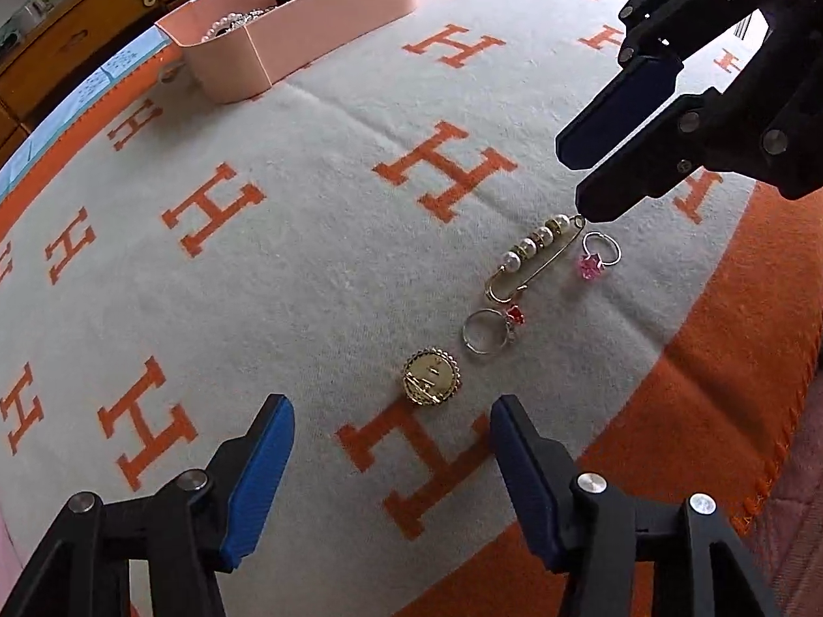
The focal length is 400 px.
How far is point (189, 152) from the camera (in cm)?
20.7
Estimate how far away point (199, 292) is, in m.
0.164
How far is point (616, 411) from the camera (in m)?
0.118
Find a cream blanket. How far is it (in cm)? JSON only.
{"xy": [325, 226], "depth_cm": 16.6}
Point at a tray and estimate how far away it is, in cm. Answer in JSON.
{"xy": [325, 14], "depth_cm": 20.1}
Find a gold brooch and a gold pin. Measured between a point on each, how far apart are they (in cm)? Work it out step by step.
Gold brooch: pixel (432, 375), depth ~ 13.3 cm
Gold pin: pixel (531, 254), depth ~ 14.3 cm
Difference in the image plane ~ 5.8 cm
Depth difference = 14.3 - 13.3 = 1.0 cm
Total distance = sqrt(difference in the image plane**2 + depth difference**2) = sqrt(5.8**2 + 1.0**2) = 5.9 cm
